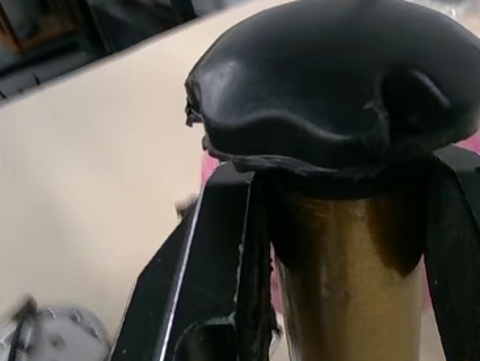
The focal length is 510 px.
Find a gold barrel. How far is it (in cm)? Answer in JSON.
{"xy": [348, 254], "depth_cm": 8.2}
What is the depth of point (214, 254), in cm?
6.5
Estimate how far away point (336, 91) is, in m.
0.07
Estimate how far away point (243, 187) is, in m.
0.07
